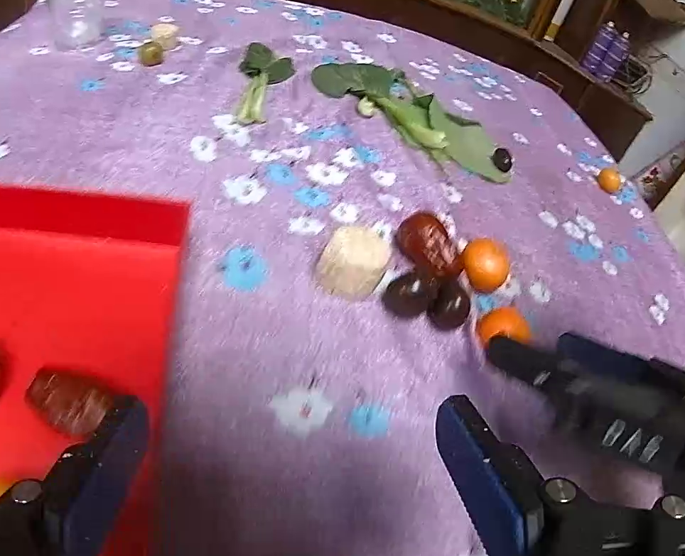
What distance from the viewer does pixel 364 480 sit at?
6.94 inches

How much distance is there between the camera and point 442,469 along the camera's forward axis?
190mm

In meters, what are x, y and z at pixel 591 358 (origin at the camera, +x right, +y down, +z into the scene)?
(0.148, 0.046, 0.225)

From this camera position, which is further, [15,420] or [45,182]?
[45,182]

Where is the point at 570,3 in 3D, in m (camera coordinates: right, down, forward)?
(0.903, -1.033, 1.261)

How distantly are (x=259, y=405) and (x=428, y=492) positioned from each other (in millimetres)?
87

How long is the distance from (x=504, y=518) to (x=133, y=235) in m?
0.208

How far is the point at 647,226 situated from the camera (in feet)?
1.531

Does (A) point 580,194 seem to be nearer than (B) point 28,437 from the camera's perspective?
No

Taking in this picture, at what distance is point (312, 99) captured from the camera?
0.373 metres

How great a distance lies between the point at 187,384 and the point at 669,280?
19.90 inches

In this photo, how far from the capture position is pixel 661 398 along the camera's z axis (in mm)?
127

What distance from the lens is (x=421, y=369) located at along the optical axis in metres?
0.224

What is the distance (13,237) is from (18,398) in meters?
0.097

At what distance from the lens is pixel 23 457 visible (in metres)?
0.129

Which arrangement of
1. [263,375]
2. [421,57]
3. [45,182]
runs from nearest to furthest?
[263,375] < [45,182] < [421,57]

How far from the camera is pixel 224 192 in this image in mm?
260

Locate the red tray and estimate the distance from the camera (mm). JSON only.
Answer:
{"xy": [26, 209], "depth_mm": 183}
